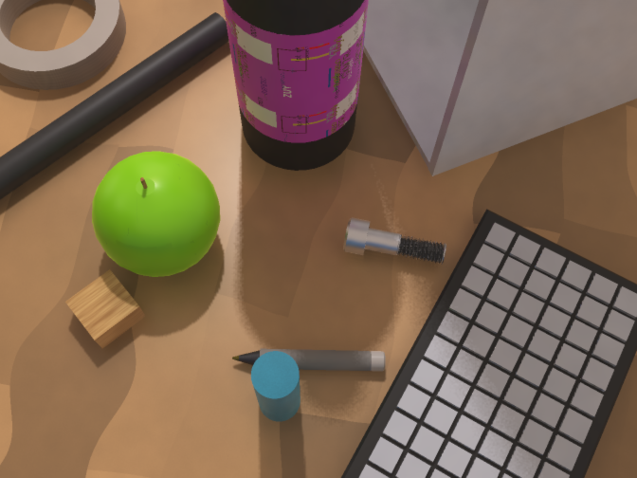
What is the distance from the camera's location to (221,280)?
51.8 cm

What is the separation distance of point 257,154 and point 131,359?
0.177 m

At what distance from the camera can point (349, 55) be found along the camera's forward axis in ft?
1.483

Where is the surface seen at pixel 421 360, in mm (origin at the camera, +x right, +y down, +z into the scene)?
(67, 79, 479)

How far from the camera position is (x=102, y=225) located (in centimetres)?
46.5

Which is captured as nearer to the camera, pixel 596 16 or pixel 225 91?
pixel 596 16

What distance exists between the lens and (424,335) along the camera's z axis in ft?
1.606

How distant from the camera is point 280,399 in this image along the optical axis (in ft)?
1.368

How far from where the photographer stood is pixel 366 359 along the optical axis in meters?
0.483

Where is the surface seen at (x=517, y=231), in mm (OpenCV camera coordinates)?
(140, -5, 521)

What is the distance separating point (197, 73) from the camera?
0.589m

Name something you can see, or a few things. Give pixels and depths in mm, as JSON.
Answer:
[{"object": "cylinder", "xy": [277, 385], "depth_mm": 416}, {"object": "block", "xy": [105, 308], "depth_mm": 487}, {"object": "marker", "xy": [326, 358], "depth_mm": 483}, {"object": "bolt", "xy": [389, 243], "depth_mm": 510}]

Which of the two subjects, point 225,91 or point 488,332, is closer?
point 488,332

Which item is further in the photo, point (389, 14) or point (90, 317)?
point (389, 14)

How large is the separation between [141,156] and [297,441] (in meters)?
0.209

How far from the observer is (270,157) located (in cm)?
54.7

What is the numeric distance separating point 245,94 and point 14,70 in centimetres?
19.9

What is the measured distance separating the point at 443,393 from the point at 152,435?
0.189 m
